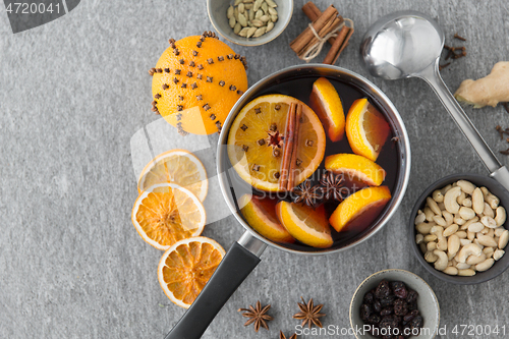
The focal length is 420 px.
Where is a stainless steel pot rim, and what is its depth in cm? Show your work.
Pixel: (260, 87)
Opposite edges: (217, 152), (410, 156)
Span in the image = sqrt((410 - 217)**2 + (156 - 152)**2) = 193 px
True span ~ 15.4 cm
Distance = focal length * true span / span in the image = 420 * 15.4 / 193 = 33.5 cm
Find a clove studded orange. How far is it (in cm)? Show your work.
Pixel: (198, 83)
Opposite edges: (176, 126), (219, 41)
Span in the image = sqrt((219 - 176)**2 + (126 - 41)**2) = 95 px
True span ~ 8.0 cm
Distance = focal length * true span / span in the image = 420 * 8.0 / 95 = 35.4 cm
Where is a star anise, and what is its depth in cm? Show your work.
Pixel: (257, 316)
Opposite edges: (238, 309), (271, 320)
Span in the image = sqrt((271 - 238)**2 + (320 - 309)**2) = 35 px
True span ~ 3.2 cm
Distance = focal length * true span / span in the image = 420 * 3.2 / 35 = 38.4 cm
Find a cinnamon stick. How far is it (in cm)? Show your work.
Pixel: (287, 147)
Opposite edges: (282, 189), (293, 103)
Span in the image = sqrt((293 - 282)**2 + (189 - 103)**2) = 87 px
True span ~ 7.1 cm
Distance = focal length * true span / span in the image = 420 * 7.1 / 87 = 34.3 cm
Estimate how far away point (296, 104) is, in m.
0.353
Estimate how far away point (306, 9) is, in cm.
39.9
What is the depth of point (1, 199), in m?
0.426
